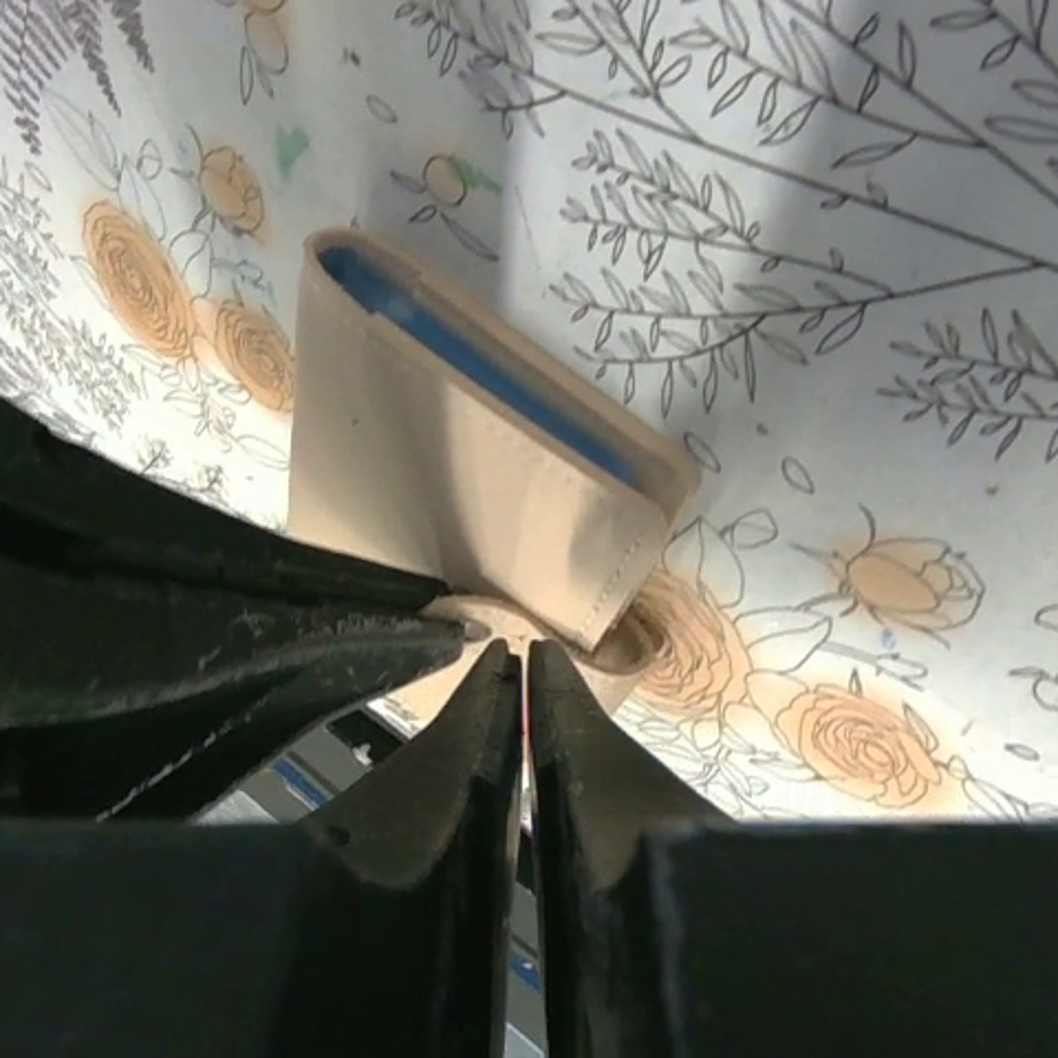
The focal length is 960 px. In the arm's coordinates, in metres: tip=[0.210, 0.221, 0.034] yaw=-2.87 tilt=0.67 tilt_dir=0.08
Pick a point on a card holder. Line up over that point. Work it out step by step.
Card holder: pixel (483, 479)
Spot straight below the gripper: (592, 589)
Offset right in the image ≈ -0.021 m
Offset up in the image ≈ 0.014 m
Image right, in the arm's axes = (cos(yaw), sin(yaw)) = (cos(-2.87), sin(-2.87)) = (-0.963, -0.268)
Image up, in the arm's axes = (-sin(yaw), cos(yaw)) = (0.268, -0.963)
Move = offset right × image right + offset up × image up = -0.021 × (-0.963, -0.268) + 0.014 × (0.268, -0.963) = (0.024, -0.008) m
New position = tip + move = (0.210, 0.221) + (0.024, -0.008) = (0.234, 0.213) m
Length of the move = √(0.024² + (-0.008)²) = 0.025 m
Lined up to begin with (within 0.02 m)? 0.025 ≥ 0.02, so no
